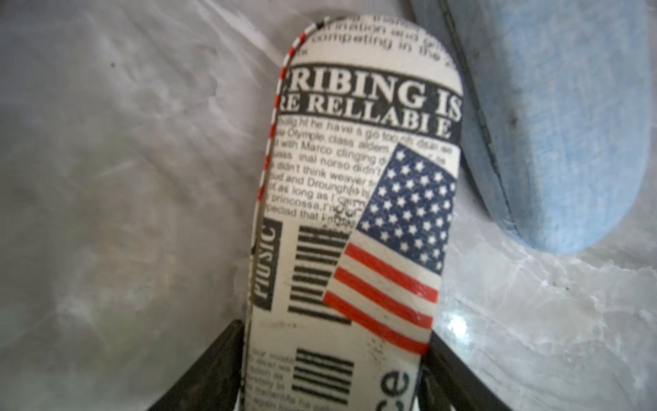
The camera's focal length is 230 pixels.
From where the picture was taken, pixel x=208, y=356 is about 73 mm away.
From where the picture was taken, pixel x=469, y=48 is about 77 mm away.
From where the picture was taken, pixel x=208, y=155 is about 86 mm away.
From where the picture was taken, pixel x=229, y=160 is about 88 mm away.
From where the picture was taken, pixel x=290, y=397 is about 72 mm away.
